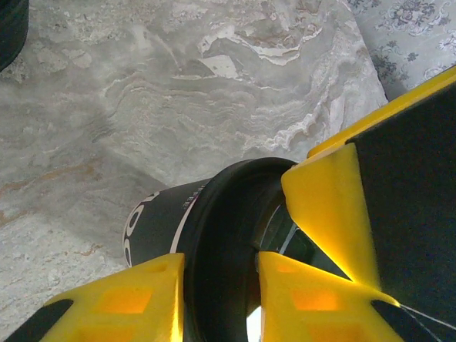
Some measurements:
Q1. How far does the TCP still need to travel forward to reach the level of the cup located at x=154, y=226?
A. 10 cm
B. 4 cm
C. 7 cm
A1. B. 4 cm

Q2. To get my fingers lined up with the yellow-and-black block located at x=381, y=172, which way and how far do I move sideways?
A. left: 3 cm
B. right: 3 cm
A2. B. right: 3 cm

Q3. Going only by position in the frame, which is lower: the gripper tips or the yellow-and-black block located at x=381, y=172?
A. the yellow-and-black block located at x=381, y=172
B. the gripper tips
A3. B. the gripper tips

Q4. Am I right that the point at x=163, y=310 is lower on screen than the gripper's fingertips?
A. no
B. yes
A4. B. yes

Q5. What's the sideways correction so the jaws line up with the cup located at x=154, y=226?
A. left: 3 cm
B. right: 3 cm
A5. A. left: 3 cm

